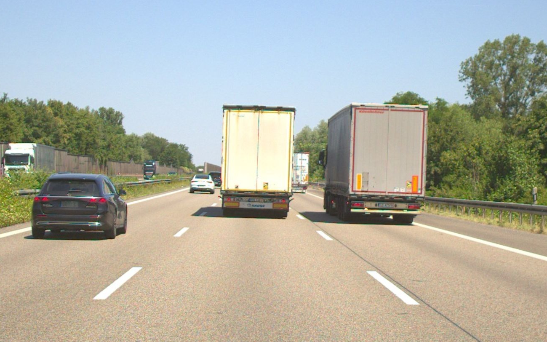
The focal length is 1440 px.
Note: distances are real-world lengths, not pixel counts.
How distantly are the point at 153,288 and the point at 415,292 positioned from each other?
3.51 m

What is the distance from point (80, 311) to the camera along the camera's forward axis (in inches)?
624

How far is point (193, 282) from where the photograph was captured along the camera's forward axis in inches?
788

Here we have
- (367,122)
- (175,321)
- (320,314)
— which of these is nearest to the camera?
(175,321)

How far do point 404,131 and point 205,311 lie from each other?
31380mm

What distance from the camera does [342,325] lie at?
582 inches

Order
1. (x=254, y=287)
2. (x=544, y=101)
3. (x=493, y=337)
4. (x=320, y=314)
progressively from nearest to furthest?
(x=493, y=337)
(x=320, y=314)
(x=254, y=287)
(x=544, y=101)

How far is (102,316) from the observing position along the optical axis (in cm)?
1521

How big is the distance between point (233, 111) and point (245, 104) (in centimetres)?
50

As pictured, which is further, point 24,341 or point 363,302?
point 363,302

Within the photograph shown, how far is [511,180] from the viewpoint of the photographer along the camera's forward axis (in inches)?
2899

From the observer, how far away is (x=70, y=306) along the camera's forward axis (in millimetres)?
16364

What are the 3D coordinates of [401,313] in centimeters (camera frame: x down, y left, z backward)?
(160, -145, -1628)

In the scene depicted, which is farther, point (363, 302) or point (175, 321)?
point (363, 302)

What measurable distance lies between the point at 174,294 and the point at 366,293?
257 centimetres

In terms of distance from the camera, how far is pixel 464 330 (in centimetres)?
1447

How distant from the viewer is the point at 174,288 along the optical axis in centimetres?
1908

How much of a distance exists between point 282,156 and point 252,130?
1.40m

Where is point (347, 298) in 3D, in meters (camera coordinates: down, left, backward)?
(1.59, -0.92, -18.10)

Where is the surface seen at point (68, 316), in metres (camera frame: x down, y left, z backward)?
(1.53, 2.17, -15.23)

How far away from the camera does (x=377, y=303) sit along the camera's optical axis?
17.4m

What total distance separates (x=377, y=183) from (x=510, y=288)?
2623 centimetres

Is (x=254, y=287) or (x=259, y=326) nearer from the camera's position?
(x=259, y=326)
